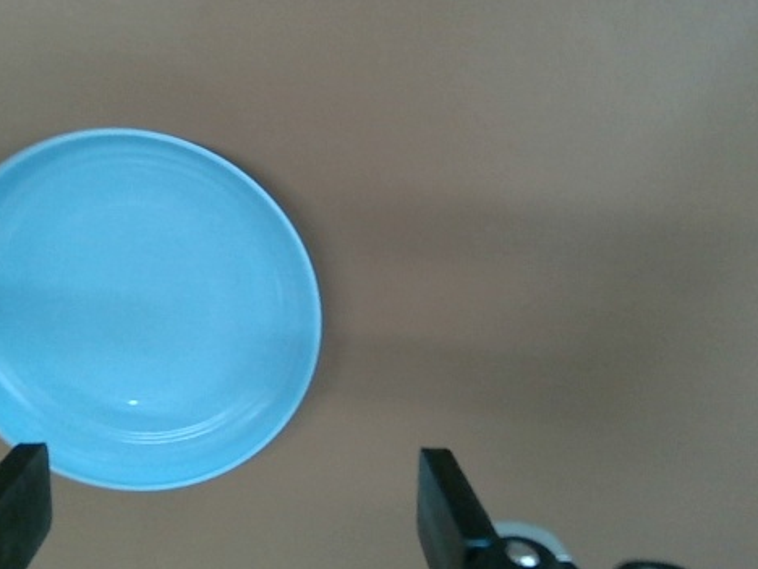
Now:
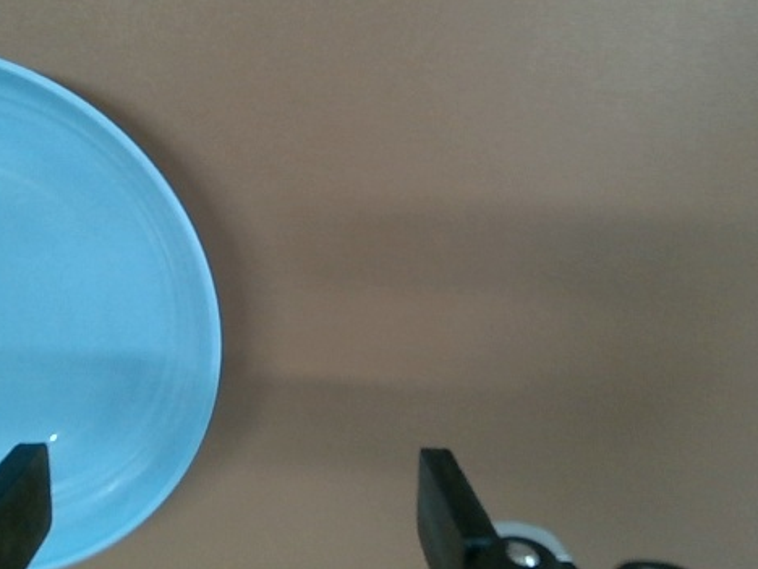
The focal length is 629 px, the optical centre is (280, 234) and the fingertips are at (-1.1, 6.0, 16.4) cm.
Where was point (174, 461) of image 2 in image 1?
[293, 397]
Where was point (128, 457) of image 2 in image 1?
[260, 397]
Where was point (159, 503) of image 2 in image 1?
[280, 429]
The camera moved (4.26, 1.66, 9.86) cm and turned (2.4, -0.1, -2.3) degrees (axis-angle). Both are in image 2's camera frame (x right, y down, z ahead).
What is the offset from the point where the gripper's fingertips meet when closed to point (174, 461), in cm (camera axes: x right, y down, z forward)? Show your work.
Same point in image 1: (293, 397)
Lens distortion: small
With the camera's turn undone = (293, 397) rotated by (-2.4, 0.1, 2.3) degrees = (287, 426)
Parallax in x = 287 - 174 = 113 px
Pixels from centre = 287 - 280 = 7 px
Depth = (focal length * move right - pixels from centre * move ahead) / parallax = (629 * 4.26 - 7 * 9.86) / 113 = (2679.54 - 69.02) / 113 = 2610.52 / 113 = 23.1 cm
Right of the camera = (x - centre x) * depth / focal length = (174 - 280) * 23.1 / 629 = -3.9 cm
Down from the camera = (y - centre y) * depth / focal length = (461 - 234) * 23.1 / 629 = 8.3 cm
Offset = (right, down, depth) - fingertips = (-3.9, 8.3, 23.1) - (-1.1, 6.0, 16.4) = (-2.8, 2.3, 6.7) cm
Would closing now pinch that exact spot? no
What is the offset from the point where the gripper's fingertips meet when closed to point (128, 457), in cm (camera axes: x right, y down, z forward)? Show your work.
Same point in image 1: (260, 397)
Lens distortion: small
With the camera's turn undone = (260, 397) rotated by (-2.4, 0.1, 2.3) degrees = (254, 424)
Parallax in x = 254 - 128 = 126 px
Pixels from centre = 254 - 280 = -26 px
Depth = (focal length * move right - pixels from centre * move ahead) / parallax = (629 * 4.26 - (-26) * 9.86) / 126 = (2679.54 - (-256.36)) / 126 = 2935.9 / 126 = 23.3 cm
Right of the camera = (x - centre x) * depth / focal length = (128 - 280) * 23.3 / 629 = -5.6 cm
Down from the camera = (y - centre y) * depth / focal length = (457 - 234) * 23.3 / 629 = 8.3 cm
Offset = (right, down, depth) - fingertips = (-5.6, 8.3, 23.3) - (-1.1, 6.0, 16.4) = (-4.5, 2.3, 6.9) cm
Would closing now pinch that exact spot? no
